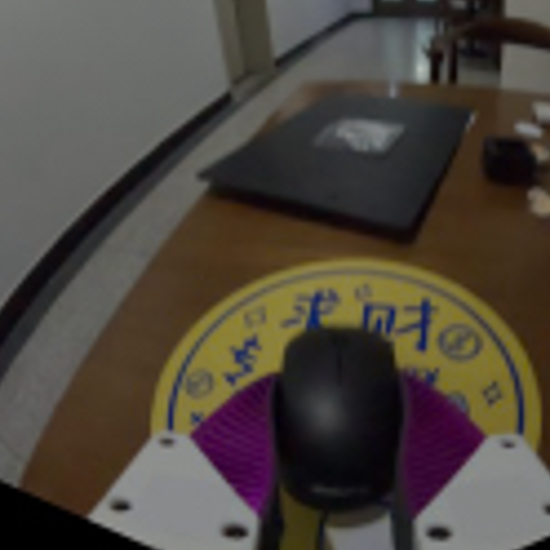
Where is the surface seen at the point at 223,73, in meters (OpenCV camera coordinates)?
(-0.429, -1.481, 2.611)

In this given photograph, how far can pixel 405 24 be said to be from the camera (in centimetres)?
482.3

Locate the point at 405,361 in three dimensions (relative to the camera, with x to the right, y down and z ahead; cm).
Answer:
(7.4, 5.2, 21.4)

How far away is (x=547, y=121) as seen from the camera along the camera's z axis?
0.40 metres

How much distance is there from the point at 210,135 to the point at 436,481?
102.39 inches

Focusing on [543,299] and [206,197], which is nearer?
[543,299]

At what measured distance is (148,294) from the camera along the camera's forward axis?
0.985 feet

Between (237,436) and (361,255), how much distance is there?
0.21 metres

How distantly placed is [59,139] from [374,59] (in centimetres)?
314.2

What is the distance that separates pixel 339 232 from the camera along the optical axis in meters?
0.31

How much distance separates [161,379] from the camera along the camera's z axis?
23.8 cm

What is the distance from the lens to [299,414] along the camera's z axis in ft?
0.42

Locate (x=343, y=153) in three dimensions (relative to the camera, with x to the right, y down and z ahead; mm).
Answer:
(70, -128, 391)

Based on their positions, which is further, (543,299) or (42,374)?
(42,374)

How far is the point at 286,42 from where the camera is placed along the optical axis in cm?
350.8

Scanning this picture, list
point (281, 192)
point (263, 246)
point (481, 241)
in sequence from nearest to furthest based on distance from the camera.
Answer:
point (481, 241) → point (263, 246) → point (281, 192)

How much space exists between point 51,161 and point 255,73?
254.1 centimetres

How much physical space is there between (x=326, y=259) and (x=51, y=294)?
1.62m

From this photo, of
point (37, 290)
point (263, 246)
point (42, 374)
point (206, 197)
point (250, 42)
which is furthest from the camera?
point (250, 42)

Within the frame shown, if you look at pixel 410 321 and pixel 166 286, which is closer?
pixel 410 321

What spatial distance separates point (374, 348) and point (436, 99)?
0.50 meters

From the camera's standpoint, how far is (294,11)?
351.3 cm

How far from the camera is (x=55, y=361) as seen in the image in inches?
48.76
